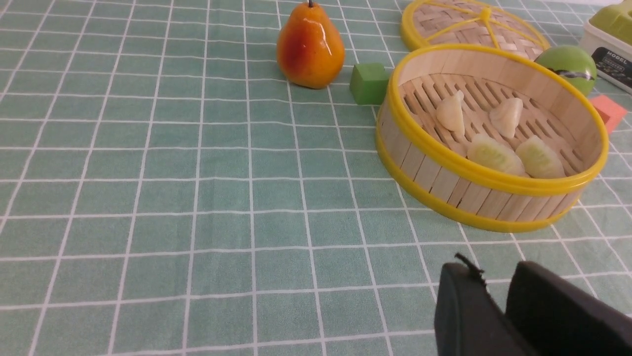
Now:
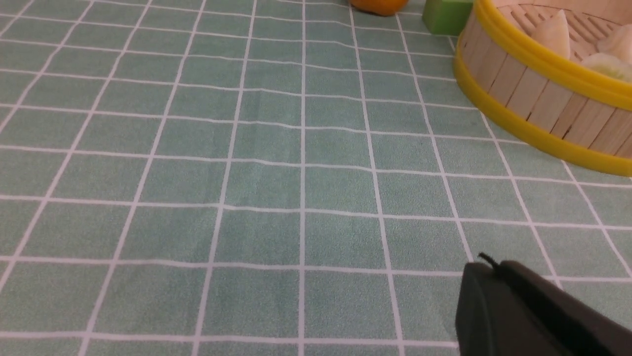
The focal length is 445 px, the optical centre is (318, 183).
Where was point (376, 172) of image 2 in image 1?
[312, 249]
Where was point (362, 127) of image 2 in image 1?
[300, 207]
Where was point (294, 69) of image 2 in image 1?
[241, 154]
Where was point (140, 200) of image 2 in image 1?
[122, 298]
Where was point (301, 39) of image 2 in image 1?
[246, 120]
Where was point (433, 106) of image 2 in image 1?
[358, 180]
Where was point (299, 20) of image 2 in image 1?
[244, 99]
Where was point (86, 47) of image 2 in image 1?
[57, 147]
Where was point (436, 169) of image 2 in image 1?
[360, 241]
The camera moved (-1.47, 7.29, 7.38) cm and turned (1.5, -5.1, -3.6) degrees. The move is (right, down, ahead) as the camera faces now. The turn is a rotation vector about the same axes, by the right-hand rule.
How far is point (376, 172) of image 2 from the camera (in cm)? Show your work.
Match in image 1: (312, 249)
Lens distortion: small
Corrected for the turn = (312, 249) rotated by (-1.5, 5.1, 3.6) degrees = (347, 262)
Disparity in y = 262 - 172 = 90 px
Pixels from centre = 262 - 183 = 79 px
Depth = (focal length × move down - pixels from centre × move ahead) / disparity = (445 × 7.29 - 79 × 7.38) / 90 = (3244.05 - 583.02) / 90 = 2661.03 / 90 = 29.6 cm
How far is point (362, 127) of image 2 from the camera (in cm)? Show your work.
Match in image 1: (300, 207)
Lens distortion: small
Corrected for the turn = (300, 207) rotated by (-1.5, 5.1, 3.6) degrees = (338, 219)
Disparity in y = 219 - 127 = 92 px
Pixels from centre = 219 - 183 = 36 px
Depth = (focal length × move down - pixels from centre × move ahead) / disparity = (445 × 7.29 - 36 × 7.38) / 92 = (3244.05 - 265.68) / 92 = 2978.37 / 92 = 32.4 cm
